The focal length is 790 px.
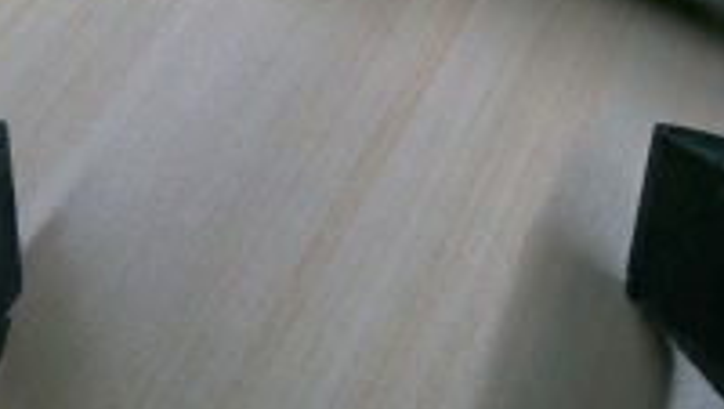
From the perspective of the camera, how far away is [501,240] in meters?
0.11

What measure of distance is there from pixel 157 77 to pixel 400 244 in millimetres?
43

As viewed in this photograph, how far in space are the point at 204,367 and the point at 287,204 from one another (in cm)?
2.4

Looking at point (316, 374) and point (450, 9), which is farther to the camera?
point (450, 9)

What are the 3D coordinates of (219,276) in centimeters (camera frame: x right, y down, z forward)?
(-1.9, 0.9, 10.4)

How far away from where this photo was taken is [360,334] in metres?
0.10

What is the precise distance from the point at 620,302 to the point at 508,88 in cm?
3.4

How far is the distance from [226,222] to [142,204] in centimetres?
1.2

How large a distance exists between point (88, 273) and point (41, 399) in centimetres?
1.7

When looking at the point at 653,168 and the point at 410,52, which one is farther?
the point at 410,52

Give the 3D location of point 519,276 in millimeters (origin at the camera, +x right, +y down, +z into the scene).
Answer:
(20, 9, 110)

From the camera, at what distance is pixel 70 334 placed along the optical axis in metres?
0.10

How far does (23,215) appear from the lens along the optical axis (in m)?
0.10

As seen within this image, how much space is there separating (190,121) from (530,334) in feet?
0.18

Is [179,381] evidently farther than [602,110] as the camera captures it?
No

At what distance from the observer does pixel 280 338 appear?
0.10 metres

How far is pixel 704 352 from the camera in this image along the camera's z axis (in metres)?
0.09

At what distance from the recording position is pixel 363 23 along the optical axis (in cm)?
12.2

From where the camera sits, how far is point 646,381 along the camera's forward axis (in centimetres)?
10.7

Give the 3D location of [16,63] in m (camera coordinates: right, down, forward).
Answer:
(-0.052, -0.021, 0.111)

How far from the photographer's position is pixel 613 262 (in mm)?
112
